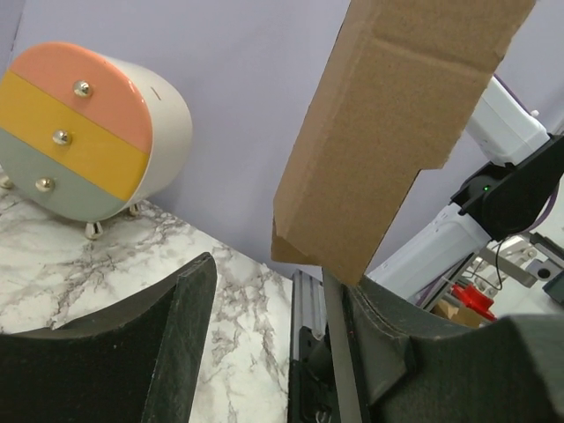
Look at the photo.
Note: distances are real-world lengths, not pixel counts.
So how far is point column 256, row 60 from point column 74, row 204? Answer in a sentence.
=> The direct distance between point column 256, row 60 and point column 74, row 204 works out to 16.6 inches.
Of point column 62, row 70 and point column 315, row 73, which is a longer way from the camera? Answer in a sentence.
=> Of point column 62, row 70 and point column 315, row 73, the one farther from the camera is point column 315, row 73.
Check the photo: how much farther is point column 256, row 60 than point column 73, row 127? Answer in a sentence.
=> The camera's distance to point column 256, row 60 is greater than its distance to point column 73, row 127 by 8.1 inches.
